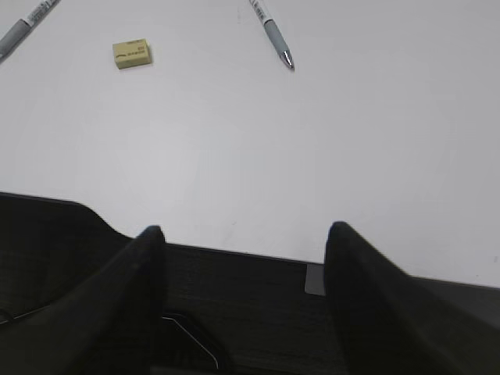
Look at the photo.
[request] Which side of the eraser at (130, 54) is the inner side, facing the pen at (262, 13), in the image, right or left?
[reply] Right.
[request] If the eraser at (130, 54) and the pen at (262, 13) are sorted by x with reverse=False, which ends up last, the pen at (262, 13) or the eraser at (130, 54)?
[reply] The pen.
